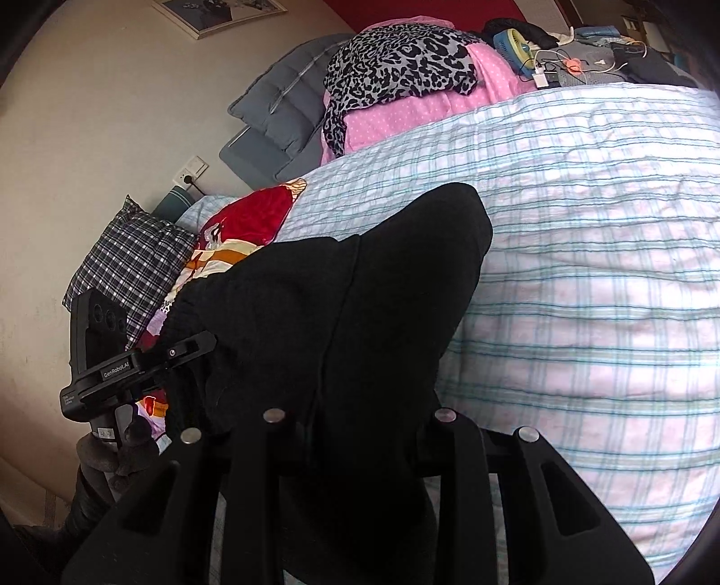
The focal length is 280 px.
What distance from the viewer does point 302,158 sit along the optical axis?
1.153 metres

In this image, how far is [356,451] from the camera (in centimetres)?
9.1

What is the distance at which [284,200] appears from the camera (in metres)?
0.615

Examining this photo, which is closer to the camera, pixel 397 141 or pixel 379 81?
pixel 397 141

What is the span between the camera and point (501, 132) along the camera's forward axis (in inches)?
12.54

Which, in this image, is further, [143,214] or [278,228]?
[143,214]

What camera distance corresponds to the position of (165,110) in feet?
2.835

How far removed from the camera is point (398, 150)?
0.460 meters

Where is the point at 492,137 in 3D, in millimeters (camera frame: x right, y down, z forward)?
(202, -235, 327)

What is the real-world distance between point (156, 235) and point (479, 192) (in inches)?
33.03

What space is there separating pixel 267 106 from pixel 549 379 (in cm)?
138.2

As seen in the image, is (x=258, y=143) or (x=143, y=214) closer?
(x=143, y=214)

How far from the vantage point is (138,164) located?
0.812m

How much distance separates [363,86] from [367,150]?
41.9 cm

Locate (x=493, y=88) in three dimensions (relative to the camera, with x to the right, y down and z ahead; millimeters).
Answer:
(388, -589, 553)

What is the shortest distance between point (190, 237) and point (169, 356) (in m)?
0.691

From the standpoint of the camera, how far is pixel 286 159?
1216 millimetres

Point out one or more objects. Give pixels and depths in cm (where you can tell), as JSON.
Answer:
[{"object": "pants", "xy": [361, 293]}, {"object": "checked pillow", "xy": [131, 265], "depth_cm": 60.1}]
